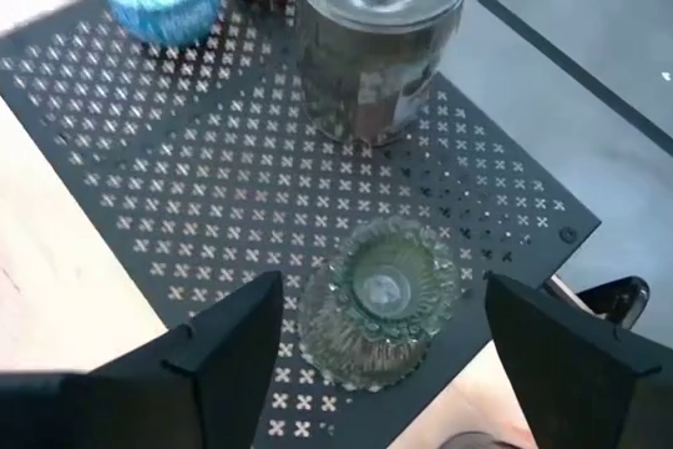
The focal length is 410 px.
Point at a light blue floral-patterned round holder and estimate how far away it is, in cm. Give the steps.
Location: (168, 23)
Edge pixels: (120, 23), (213, 23)
Size in the image = 213 - 120 = 93 px
True size ≈ 5.1 cm
Depth = focal length × true size / size in the image = 410 × 5.1 / 93 = 22.5 cm
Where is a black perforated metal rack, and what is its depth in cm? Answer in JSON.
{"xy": [223, 197], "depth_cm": 21.8}
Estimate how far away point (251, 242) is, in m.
0.211
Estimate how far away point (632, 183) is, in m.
1.348
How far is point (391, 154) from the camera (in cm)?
23.7
